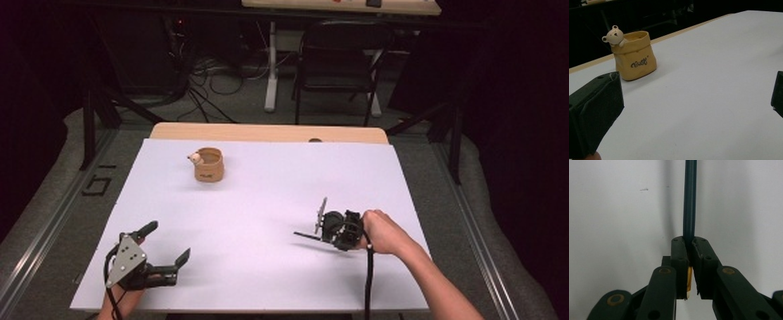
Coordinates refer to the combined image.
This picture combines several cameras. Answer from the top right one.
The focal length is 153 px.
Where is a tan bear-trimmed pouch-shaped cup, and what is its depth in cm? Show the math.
Location: (634, 57)
Edge pixels: (615, 57), (650, 40)
Apparent size = sqrt((650 - 615)^2 + (57 - 40)^2) = 39 px
Actual size ≈ 7.3 cm
Distance from the camera = focal length * actual size / apparent size = 153 * 7.3 / 39 = 28.6 cm
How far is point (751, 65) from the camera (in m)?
0.29
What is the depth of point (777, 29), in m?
0.43
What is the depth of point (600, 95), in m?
0.07
